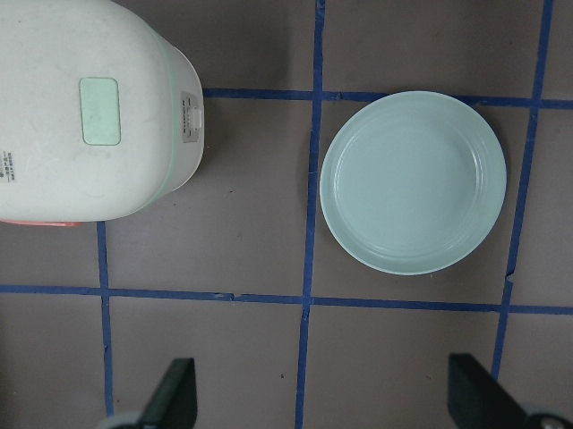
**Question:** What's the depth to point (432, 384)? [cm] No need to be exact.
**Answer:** 53 centimeters.

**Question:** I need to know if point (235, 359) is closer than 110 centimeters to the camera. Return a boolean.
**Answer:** True

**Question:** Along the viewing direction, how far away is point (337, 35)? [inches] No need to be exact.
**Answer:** 18 inches.

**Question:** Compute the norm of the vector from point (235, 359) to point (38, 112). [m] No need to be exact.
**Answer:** 0.37 meters.

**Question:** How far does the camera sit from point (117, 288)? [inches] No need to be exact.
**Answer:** 20 inches.

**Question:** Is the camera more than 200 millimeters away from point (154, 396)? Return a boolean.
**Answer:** False

